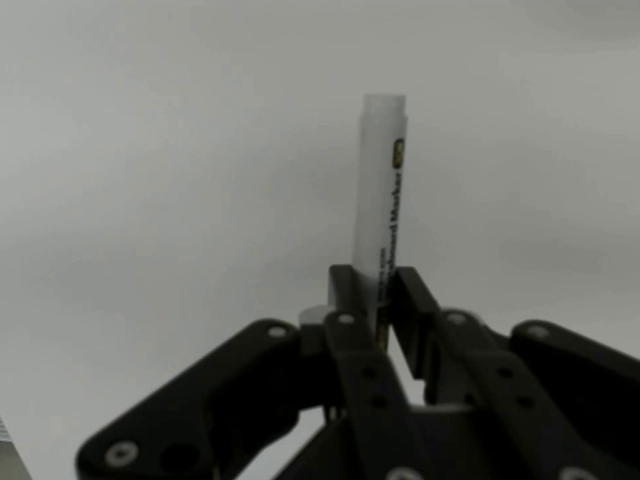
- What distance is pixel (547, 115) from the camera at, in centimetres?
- approx. 31.6 cm
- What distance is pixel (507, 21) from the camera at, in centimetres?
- approx. 29.4 cm
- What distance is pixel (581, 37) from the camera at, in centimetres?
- approx. 29.6 cm
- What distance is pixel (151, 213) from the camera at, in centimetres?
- approx. 36.2 cm
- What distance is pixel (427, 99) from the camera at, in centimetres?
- approx. 31.5 cm
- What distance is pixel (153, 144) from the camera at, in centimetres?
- approx. 33.8 cm
